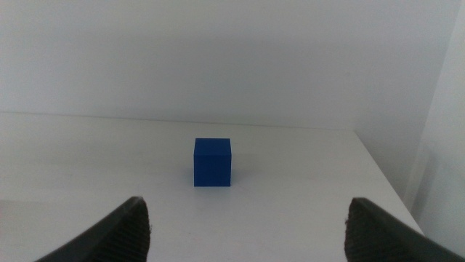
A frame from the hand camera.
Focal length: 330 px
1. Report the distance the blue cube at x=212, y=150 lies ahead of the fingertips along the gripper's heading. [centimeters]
31 cm
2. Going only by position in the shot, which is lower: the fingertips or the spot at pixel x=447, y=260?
the spot at pixel x=447, y=260
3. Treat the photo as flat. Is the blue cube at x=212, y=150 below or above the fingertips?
above
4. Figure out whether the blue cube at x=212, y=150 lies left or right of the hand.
left
